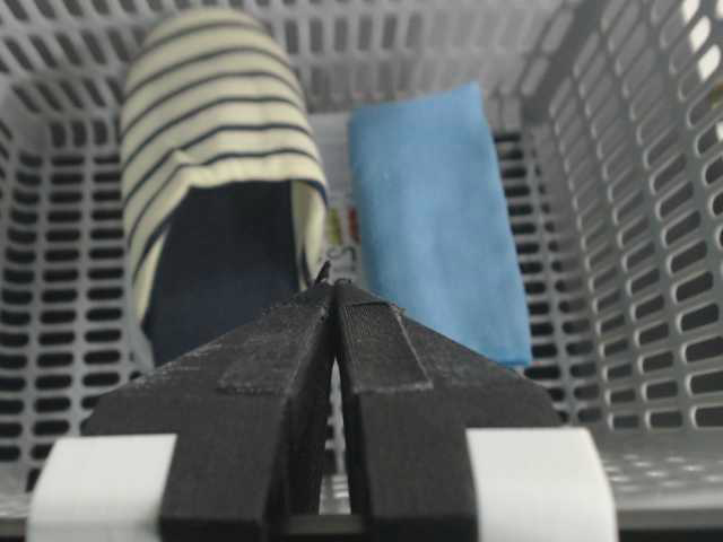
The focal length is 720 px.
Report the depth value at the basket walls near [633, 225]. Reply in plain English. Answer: Looking through the camera, the basket walls near [633, 225] is about 429 mm away.
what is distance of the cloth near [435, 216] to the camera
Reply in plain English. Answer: Relative to the camera, the cloth near [435, 216] sits at a depth of 397 mm.
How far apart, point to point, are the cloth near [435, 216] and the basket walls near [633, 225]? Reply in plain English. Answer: The estimated distance from the basket walls near [633, 225] to the cloth near [435, 216] is 126 mm.
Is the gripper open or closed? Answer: The gripper appears closed, with the tips of its two fingers together.
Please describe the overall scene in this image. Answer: The view looks down into a grey plastic basket with slotted walls and a slotted base. A striped slipper with a dark insole lies on the left, and a folded blue cloth lies on the right. Two dark gripper fingers with white parts extend into view from the bottom.
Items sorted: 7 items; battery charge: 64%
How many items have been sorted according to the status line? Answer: 7 items
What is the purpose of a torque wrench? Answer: A torque wrench is used to tighten a fastener to a specified torque.
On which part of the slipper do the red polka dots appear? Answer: The slipper has no red polka dots; its upper is cream with dark stripes.
